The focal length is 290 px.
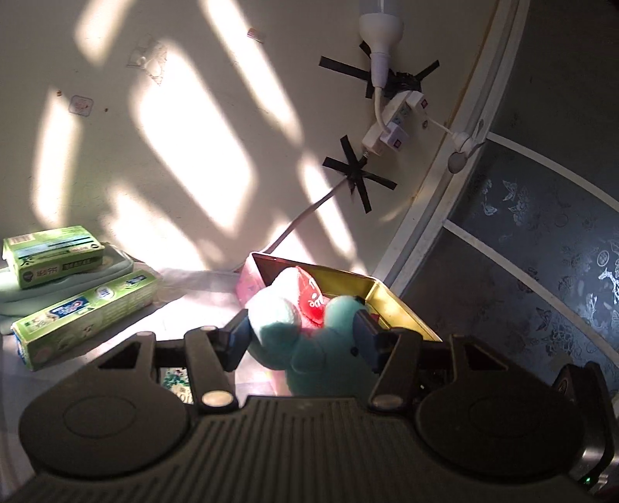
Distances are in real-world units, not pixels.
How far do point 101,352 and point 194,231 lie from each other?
0.259 meters

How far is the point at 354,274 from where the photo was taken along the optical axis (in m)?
0.584

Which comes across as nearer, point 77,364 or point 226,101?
point 77,364

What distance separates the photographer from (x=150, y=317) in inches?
12.40

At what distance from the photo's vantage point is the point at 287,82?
1.290 ft

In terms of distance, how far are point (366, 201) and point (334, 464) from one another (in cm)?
61.4

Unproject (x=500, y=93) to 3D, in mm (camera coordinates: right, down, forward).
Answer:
(542, -423, 565)

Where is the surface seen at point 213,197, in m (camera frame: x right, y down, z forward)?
(-0.138, -0.080, 0.435)

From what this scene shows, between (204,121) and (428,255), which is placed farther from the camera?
(428,255)

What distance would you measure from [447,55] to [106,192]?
763 millimetres

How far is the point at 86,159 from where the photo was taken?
295mm

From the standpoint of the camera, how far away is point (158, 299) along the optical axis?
13.92 inches

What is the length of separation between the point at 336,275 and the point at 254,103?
34.9 centimetres

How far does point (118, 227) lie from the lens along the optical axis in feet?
1.218

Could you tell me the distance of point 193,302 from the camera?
38.5 cm

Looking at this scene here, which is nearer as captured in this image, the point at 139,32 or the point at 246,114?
the point at 139,32

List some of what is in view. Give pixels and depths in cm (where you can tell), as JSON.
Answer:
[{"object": "small patterned packet", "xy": [176, 383]}, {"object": "pale pouch", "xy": [23, 294]}, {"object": "open gold-lined tin box", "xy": [391, 302], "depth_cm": 56.2}, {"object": "teal plush toy", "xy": [310, 337]}]

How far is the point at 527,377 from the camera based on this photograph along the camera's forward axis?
55 mm
